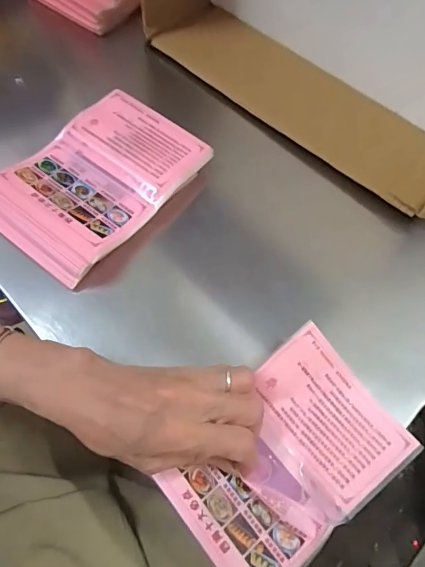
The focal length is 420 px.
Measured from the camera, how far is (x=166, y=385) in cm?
27.9

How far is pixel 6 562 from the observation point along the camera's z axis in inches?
14.76

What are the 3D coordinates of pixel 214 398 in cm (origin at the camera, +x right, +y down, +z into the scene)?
(0.1, 7.5, 27.7)

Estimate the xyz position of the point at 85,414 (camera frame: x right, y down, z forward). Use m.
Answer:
(-0.083, 0.085, 0.271)

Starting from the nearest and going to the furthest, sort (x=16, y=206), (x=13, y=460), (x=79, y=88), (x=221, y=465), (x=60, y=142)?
(x=221, y=465)
(x=16, y=206)
(x=60, y=142)
(x=13, y=460)
(x=79, y=88)

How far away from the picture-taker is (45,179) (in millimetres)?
368

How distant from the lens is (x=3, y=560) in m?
0.374

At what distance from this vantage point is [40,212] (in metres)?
0.342

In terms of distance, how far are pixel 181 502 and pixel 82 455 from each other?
0.247m

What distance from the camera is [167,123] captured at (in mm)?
404

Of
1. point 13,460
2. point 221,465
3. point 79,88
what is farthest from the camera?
point 79,88

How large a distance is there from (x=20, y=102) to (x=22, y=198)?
0.523 metres

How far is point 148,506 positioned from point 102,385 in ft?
0.953

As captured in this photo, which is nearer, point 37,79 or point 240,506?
point 240,506

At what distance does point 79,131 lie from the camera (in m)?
0.389

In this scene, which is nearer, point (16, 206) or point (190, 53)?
point (16, 206)

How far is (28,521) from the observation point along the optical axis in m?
0.406

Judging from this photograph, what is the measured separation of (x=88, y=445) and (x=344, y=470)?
177mm

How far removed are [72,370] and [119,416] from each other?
50 millimetres

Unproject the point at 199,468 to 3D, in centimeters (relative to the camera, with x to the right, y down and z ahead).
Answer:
(-1.0, 13.2, 30.1)

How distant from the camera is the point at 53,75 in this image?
0.690m

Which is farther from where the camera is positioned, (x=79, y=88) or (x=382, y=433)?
(x=79, y=88)

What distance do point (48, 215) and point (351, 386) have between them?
0.909ft
